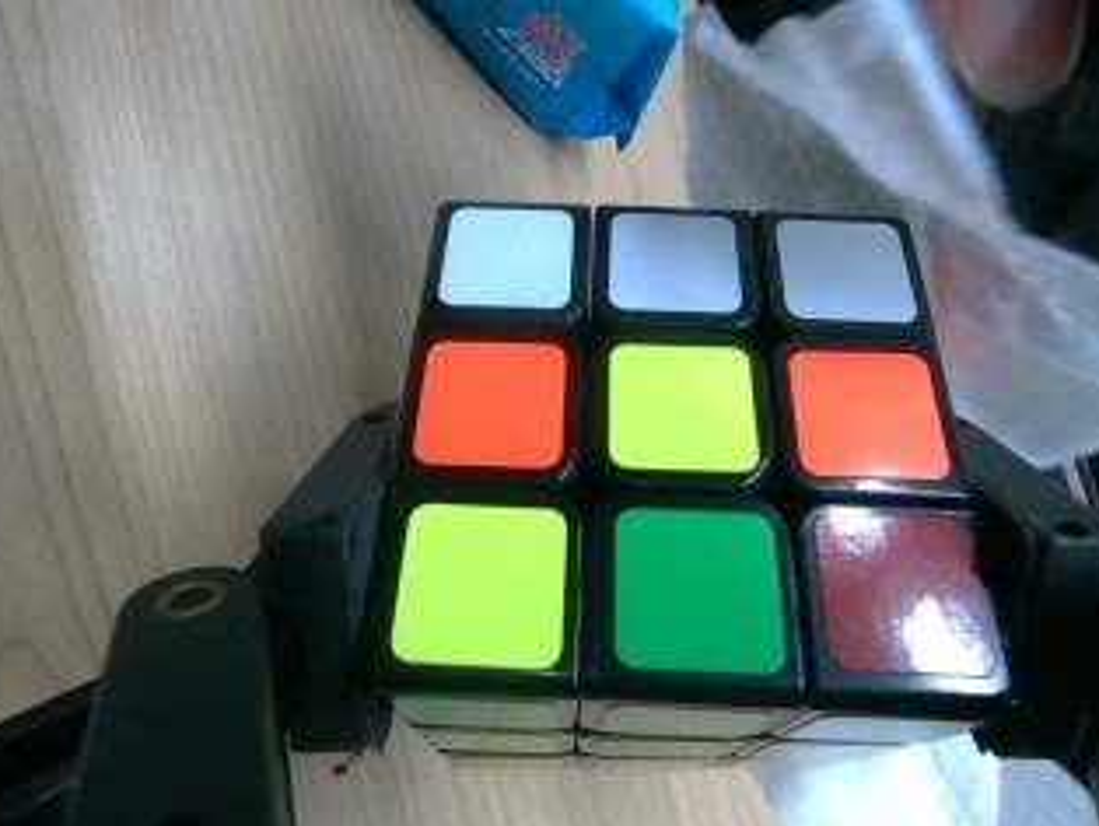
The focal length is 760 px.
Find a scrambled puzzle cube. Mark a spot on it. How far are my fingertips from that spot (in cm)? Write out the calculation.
Where the fingertips would meet: at (635, 478), depth ≈ 11.2 cm
Scrambled puzzle cube: at (684, 411), depth ≈ 8.2 cm
Forward = object depth - fingertip depth = 8.2 - 11.2 = -3.0 cm
Right of the fingertips ≈ 0.3 cm
Down from the fingertips ≈ -0.9 cm
Total distance = √(forward² + right² + down²) = √((-3.0)² + 0.3² + (-0.9)²) = 3.1 cm
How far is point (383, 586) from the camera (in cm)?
7.4
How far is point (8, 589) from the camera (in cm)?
10.5
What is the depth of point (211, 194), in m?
0.151
